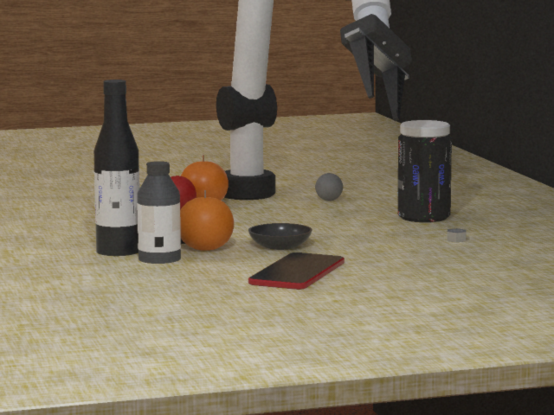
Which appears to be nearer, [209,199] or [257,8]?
[209,199]

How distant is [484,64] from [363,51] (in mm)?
764

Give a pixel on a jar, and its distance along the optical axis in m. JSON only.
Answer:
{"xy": [424, 171], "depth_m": 2.536}

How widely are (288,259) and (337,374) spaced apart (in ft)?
1.592

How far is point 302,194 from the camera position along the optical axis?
276.3 cm

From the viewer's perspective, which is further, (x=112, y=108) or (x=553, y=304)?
(x=112, y=108)

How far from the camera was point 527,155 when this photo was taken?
290.8 cm

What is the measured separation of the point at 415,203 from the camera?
2.549m

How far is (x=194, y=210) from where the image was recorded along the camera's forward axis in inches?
92.76

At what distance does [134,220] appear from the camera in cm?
235.8

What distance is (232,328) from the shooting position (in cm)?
200.2

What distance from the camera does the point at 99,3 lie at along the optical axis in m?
5.141

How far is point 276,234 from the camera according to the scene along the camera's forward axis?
243.8 centimetres

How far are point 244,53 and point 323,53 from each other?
2611 mm

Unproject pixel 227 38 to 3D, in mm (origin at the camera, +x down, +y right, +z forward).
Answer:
(-499, -147, 5219)

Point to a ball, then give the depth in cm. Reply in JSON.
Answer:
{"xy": [329, 187], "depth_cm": 269.2}

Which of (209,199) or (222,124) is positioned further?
(222,124)

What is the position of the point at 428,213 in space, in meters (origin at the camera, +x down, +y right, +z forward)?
(0.009, 0.219, 2.549)

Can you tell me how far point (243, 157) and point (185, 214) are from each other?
383 millimetres
